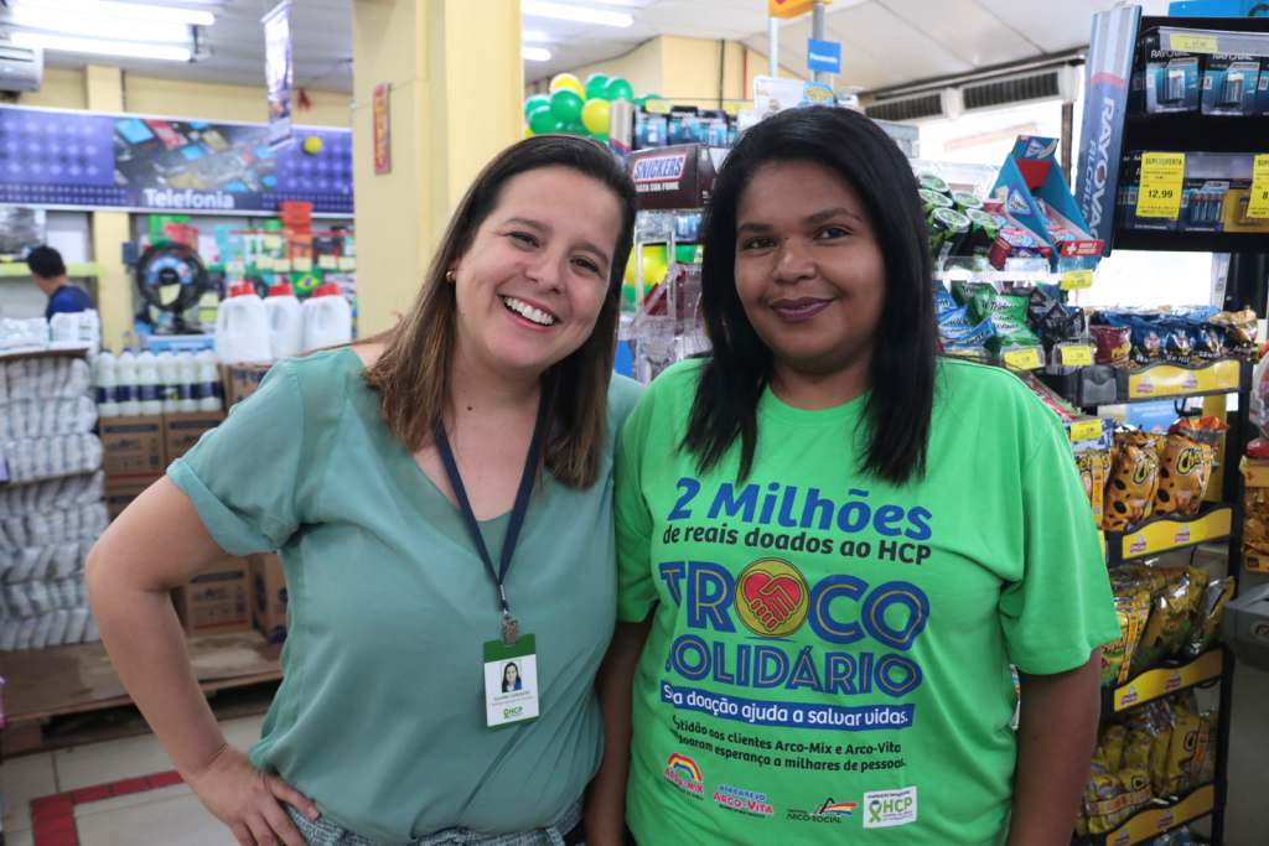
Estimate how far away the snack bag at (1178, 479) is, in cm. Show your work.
Edges: (1188, 436), (1174, 513)
Physical span ≈ 21.7 cm
Span in pixels = √((1188 − 1174)² + (513 − 436)²) = 78 px
Focal length ≈ 930 px
Depth = focal length × physical span ÷ span in pixels = 930 × 21.7 ÷ 78 = 258.7 cm
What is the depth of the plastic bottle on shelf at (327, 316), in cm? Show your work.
Edges: (328, 283), (328, 347)
Physical span ≈ 36.2 cm
Span in pixels = 347 − 283 = 64 px
Depth = focal length × physical span ÷ span in pixels = 930 × 36.2 ÷ 64 = 526.0 cm
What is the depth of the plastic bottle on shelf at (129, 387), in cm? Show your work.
Edges: (124, 350), (129, 415)
Physical span ≈ 33.6 cm
Span in pixels = √((129 − 124)² + (415 − 350)²) = 65 px
Depth = focal length × physical span ÷ span in pixels = 930 × 33.6 ÷ 65 = 480.7 cm
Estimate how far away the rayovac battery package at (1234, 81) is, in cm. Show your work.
Edges: (1230, 54), (1230, 115)
Physical span ≈ 16.9 cm
Span in pixels = 115 − 54 = 61 px
Depth = focal length × physical span ÷ span in pixels = 930 × 16.9 ÷ 61 = 257.7 cm
